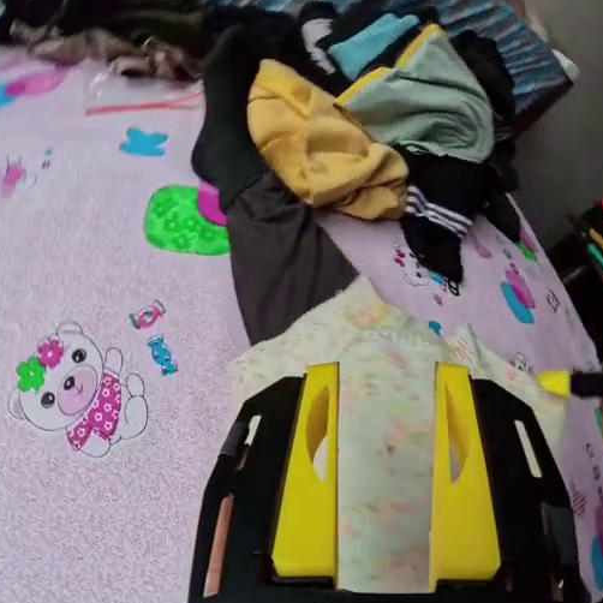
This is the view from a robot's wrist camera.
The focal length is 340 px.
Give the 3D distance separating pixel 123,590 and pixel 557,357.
About 1.03 meters, straight-line.

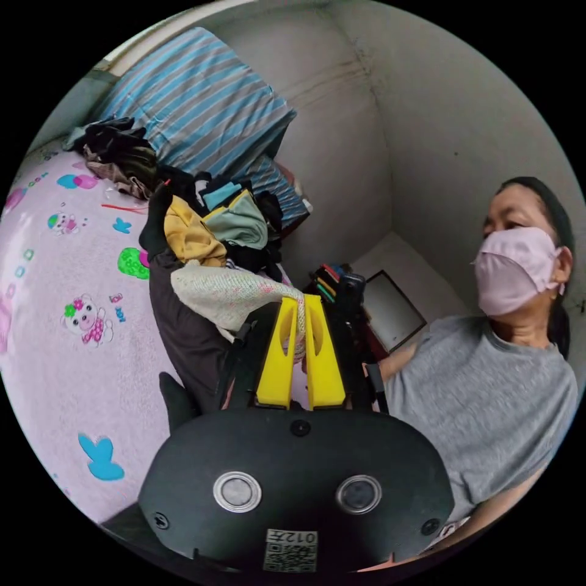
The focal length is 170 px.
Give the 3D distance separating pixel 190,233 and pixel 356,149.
About 2.51 meters, straight-line.

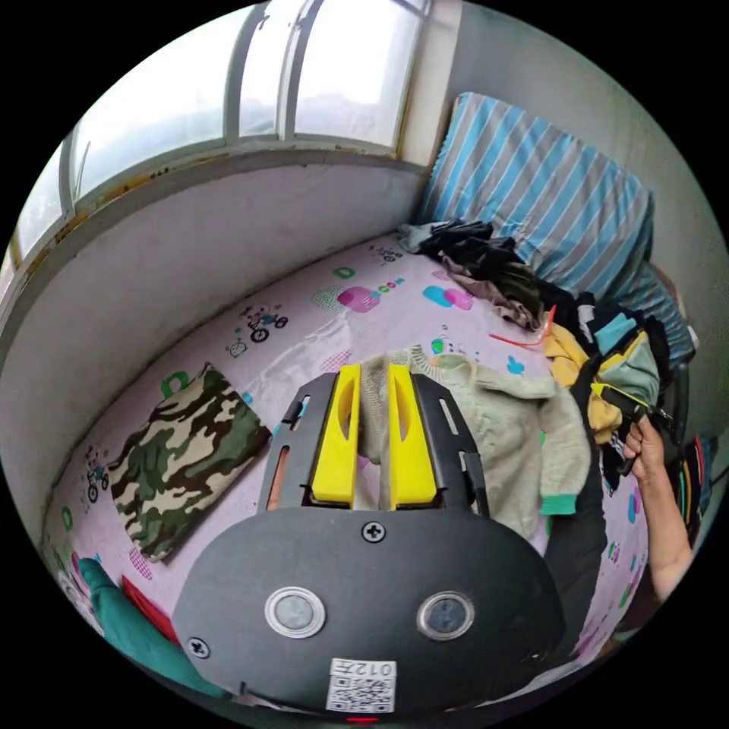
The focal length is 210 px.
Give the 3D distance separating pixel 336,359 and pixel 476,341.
About 0.47 meters, straight-line.

